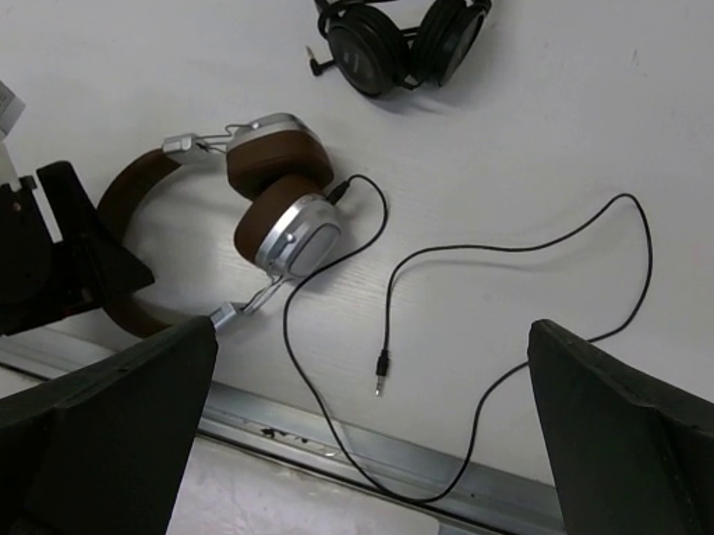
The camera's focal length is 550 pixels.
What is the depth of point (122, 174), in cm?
43.7
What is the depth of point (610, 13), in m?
0.44
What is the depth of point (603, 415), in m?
0.10
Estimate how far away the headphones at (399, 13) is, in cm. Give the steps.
Actual size ≈ 12.7 cm
Edge pixels: (320, 13), (485, 13)
Size in pixels = 485 − 320 = 165 px
Distance from the camera = focal length × actual size / size in pixels = 550 × 12.7 / 165 = 42.3 cm
